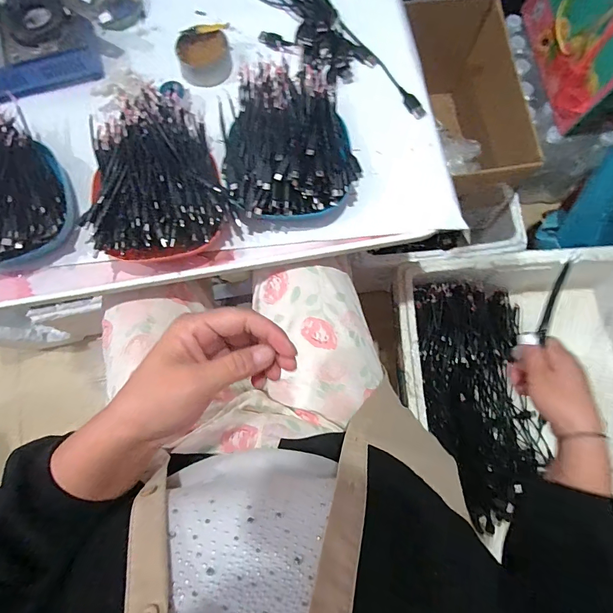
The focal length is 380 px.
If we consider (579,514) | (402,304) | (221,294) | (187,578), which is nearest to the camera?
(187,578)

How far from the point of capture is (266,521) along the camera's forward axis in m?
0.25

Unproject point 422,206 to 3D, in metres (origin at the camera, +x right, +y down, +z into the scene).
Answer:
(0.133, -0.115, 0.433)

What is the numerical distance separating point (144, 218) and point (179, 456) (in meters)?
0.26

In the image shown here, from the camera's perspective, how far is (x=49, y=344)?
2.804 ft

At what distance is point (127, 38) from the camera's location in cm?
48.6

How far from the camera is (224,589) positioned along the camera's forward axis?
212 mm

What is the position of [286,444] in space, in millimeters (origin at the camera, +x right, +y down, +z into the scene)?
(-21, 144, 393)

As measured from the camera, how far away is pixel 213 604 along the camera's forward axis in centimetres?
20.5

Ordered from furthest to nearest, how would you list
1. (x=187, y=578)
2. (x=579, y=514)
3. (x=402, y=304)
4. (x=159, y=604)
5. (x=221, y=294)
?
(x=221, y=294) → (x=402, y=304) → (x=579, y=514) → (x=187, y=578) → (x=159, y=604)

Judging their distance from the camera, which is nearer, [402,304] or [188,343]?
[188,343]

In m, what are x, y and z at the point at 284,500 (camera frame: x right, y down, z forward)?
(-0.016, 0.138, 0.269)

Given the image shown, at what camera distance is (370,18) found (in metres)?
0.48

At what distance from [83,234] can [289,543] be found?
0.38 m

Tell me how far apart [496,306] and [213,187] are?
59.7 cm

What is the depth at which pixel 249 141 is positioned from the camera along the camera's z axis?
402 millimetres

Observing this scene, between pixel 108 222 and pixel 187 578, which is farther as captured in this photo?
pixel 108 222

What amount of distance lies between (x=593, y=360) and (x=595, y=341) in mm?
38

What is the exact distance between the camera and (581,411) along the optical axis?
36.9 centimetres

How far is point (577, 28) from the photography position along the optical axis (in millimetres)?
694

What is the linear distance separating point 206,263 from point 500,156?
0.61 meters

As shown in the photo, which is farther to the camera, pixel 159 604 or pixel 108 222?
pixel 108 222

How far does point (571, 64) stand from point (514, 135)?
0.690ft
